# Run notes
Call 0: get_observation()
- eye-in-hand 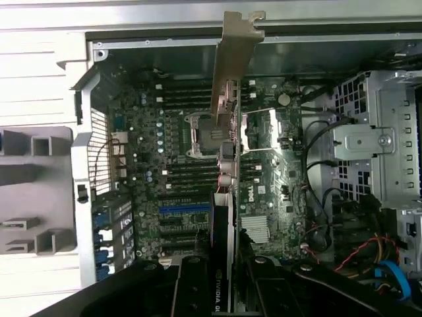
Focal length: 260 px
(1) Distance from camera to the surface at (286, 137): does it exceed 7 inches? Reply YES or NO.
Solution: YES.
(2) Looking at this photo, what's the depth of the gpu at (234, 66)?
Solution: Its depth is about 5.5 inches.
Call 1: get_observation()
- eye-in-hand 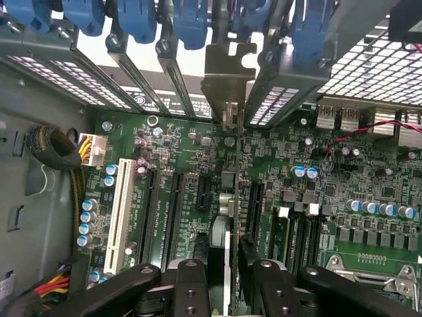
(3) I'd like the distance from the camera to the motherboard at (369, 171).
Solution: Its depth is about 8.1 inches.
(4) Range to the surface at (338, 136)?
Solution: Estimated at 8.1 inches.
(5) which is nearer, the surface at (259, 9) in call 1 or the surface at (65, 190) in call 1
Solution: Pretty sure it's the surface at (259, 9) in call 1.
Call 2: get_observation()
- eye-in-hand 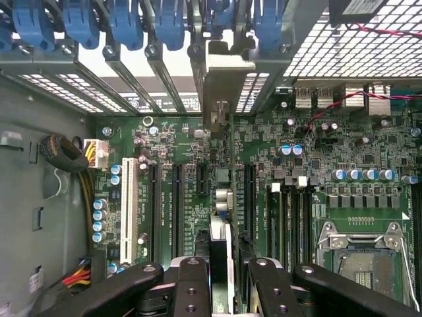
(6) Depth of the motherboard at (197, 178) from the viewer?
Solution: 8.8 inches, roughly.
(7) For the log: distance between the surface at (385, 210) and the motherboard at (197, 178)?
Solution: roughly 6.4 inches
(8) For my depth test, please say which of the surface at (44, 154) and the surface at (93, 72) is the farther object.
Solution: Probably the surface at (44, 154).
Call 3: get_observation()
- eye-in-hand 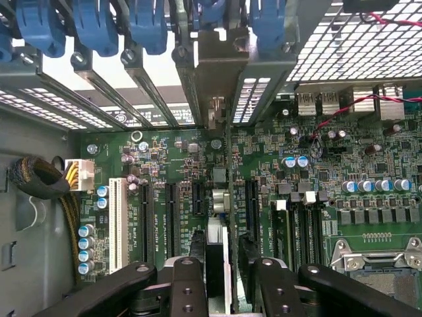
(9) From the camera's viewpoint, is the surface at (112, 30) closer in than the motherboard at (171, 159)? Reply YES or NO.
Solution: YES.
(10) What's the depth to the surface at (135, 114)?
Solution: Close to 6.6 inches.
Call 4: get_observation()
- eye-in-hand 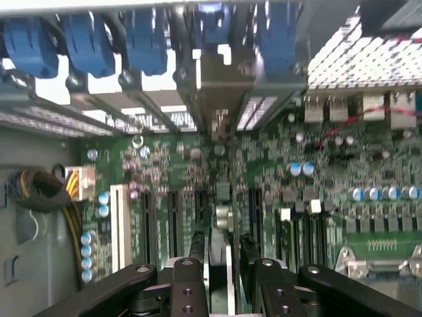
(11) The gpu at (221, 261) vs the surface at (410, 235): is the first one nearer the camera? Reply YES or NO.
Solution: YES.
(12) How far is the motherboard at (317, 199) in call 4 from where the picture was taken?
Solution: I'd estimate 7.8 inches.
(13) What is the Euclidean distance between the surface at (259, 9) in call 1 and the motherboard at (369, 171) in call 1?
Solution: Around 6.7 inches.
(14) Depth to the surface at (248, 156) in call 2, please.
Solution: Roughly 8.9 inches from the viewpoint.
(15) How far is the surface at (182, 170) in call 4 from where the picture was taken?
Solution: Estimated at 8.0 inches.
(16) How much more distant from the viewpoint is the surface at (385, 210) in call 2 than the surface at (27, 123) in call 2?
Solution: Just about 2.5 inches.
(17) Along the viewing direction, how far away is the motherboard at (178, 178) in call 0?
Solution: Roughly 16.6 inches from the viewpoint.
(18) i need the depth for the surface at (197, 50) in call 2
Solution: It's roughly 4.8 inches from the lens.
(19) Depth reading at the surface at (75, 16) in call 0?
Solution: The camera is 17.1 inches from the surface at (75, 16) in call 0.
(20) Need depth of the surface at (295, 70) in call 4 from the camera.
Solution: Roughly 3.6 inches from the viewpoint.
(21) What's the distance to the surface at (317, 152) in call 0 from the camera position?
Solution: 17.5 inches, roughly.
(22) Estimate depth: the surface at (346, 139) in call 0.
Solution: Close to 13.9 inches.
